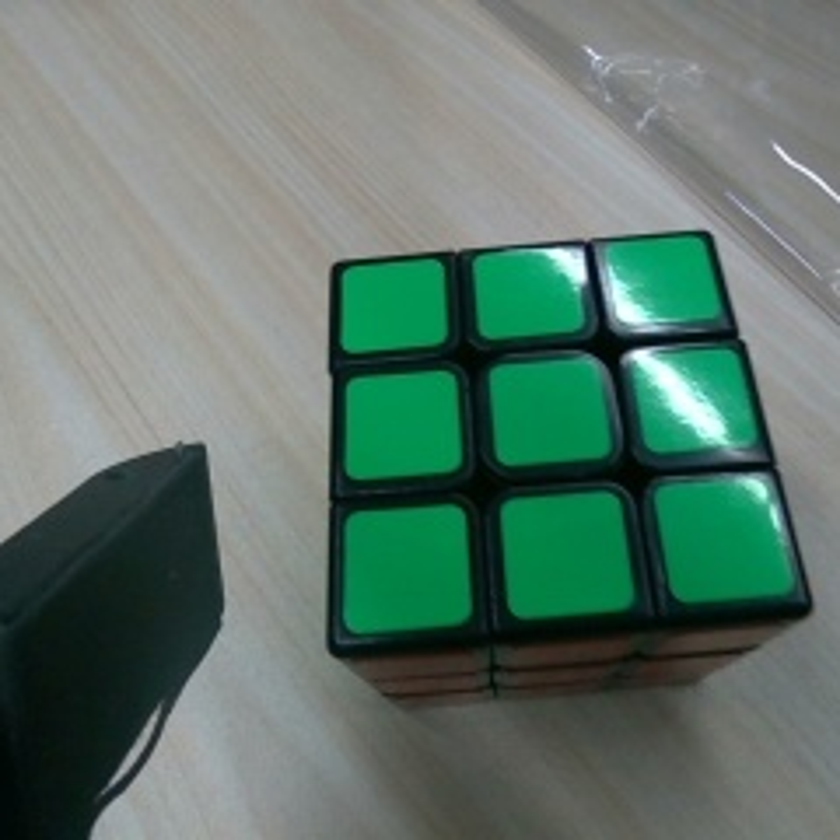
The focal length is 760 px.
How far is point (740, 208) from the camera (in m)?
0.19
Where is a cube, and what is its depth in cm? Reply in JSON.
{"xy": [561, 547], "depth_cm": 9.0}
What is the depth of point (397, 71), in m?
0.21
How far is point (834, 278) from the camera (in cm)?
17.6
